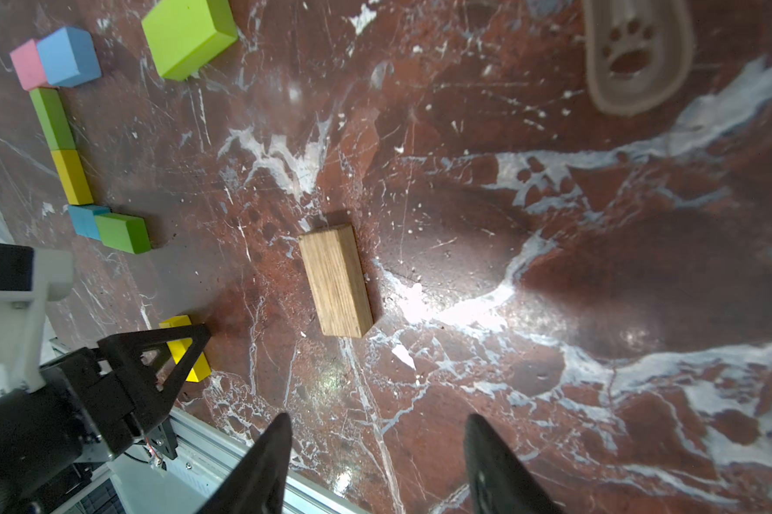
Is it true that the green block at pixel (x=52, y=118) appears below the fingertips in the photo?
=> No.
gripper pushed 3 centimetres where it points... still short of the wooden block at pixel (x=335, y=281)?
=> Yes.
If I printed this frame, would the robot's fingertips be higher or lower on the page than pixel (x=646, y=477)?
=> Higher.
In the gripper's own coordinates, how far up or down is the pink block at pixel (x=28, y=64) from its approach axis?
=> Up 11.5 centimetres.
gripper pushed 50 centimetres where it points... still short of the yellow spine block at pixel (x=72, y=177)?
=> No.
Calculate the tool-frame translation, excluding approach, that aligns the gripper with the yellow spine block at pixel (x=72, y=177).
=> Left 30.8 centimetres / up 2.4 centimetres.
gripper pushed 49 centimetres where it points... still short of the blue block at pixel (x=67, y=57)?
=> No.
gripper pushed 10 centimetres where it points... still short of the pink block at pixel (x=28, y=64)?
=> Yes.
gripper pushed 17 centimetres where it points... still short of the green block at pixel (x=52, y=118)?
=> Yes.
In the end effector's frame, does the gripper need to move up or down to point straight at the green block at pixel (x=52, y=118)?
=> Up.
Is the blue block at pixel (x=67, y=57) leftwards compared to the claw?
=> Yes.
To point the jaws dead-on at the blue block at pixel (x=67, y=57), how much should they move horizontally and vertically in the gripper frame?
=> Left 24.1 centimetres / up 11.6 centimetres.
